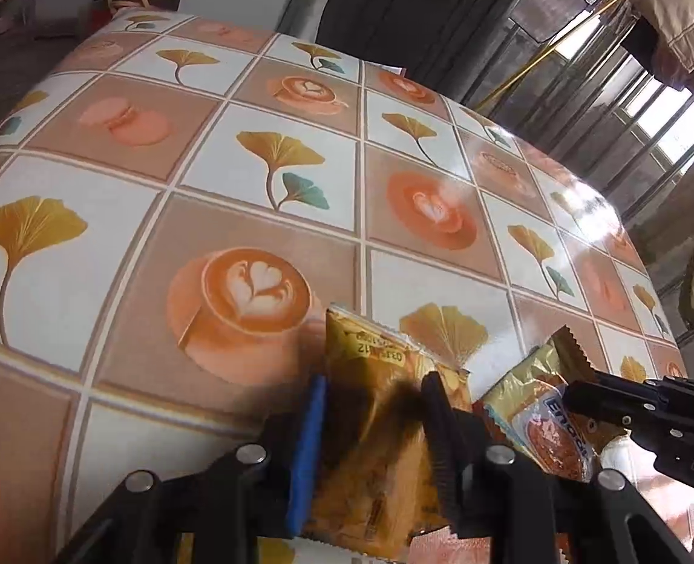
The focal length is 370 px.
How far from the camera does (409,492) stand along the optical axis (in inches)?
3.75

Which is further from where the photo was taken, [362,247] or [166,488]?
[362,247]

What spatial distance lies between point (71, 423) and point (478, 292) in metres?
0.20

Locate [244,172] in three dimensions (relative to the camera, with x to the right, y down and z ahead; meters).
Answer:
(-0.053, -0.057, 0.183)

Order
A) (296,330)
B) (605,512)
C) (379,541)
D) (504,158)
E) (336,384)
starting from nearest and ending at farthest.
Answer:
1. (605,512)
2. (379,541)
3. (336,384)
4. (296,330)
5. (504,158)

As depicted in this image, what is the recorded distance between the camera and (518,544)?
0.05m

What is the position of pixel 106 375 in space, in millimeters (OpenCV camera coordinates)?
(-80, 30, 102)

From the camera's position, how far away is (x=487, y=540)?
0.12 meters

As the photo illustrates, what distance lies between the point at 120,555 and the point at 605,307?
338 mm

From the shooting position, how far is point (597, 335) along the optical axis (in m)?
0.23

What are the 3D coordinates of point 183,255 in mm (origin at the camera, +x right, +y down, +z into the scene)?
(-66, -11, 141)

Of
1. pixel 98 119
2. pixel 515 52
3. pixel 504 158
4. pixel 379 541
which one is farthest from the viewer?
pixel 515 52

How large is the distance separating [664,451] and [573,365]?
2.94 inches

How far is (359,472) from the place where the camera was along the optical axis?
0.310 ft

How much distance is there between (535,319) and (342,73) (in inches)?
10.67

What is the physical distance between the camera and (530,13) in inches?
37.92

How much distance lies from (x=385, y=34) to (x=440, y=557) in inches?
41.17

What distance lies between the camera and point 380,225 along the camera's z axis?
199 millimetres

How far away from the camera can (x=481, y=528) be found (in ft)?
0.21

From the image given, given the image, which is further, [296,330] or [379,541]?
[296,330]

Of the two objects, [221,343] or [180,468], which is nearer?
[180,468]

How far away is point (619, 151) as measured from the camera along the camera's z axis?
0.98 meters

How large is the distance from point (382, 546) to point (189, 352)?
88mm
